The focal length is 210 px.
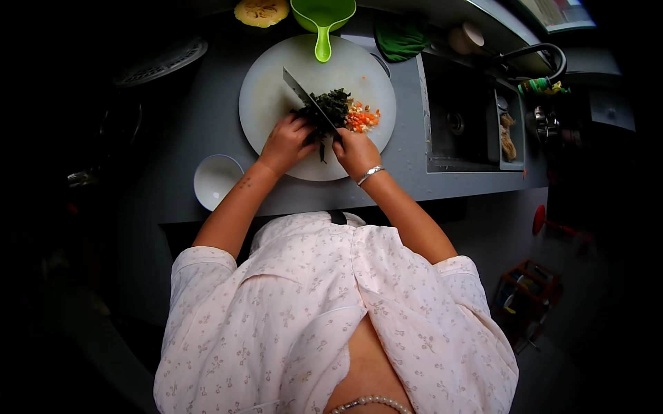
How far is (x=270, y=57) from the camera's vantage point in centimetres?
40.7

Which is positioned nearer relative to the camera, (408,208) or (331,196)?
(408,208)

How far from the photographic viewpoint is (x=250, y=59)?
1.399 feet

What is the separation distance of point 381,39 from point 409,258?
559mm

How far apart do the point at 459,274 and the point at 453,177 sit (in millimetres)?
415

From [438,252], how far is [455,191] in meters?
0.383

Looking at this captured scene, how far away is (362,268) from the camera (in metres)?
0.245

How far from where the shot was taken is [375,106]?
46.8 centimetres

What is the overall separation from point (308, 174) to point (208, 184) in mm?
231

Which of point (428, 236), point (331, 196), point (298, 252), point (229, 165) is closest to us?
point (298, 252)

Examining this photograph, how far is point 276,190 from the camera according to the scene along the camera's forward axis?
0.506m

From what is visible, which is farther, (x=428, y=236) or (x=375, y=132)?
(x=375, y=132)

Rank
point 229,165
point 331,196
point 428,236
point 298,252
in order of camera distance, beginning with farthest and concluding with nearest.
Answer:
1. point 331,196
2. point 229,165
3. point 428,236
4. point 298,252

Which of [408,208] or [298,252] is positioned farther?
[408,208]

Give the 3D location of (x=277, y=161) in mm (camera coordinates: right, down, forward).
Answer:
(-83, -79, 387)

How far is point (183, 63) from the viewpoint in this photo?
0.271 m

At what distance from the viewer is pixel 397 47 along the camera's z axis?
0.452 metres

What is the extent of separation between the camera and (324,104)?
424 mm

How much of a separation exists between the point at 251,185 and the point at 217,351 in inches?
11.15

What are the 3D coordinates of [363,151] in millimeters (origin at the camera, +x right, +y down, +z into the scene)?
(72, -91, 359)

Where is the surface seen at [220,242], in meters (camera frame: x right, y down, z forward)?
(-0.160, 0.061, 0.305)

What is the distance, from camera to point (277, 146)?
38.7cm

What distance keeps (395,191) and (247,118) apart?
35.6 cm
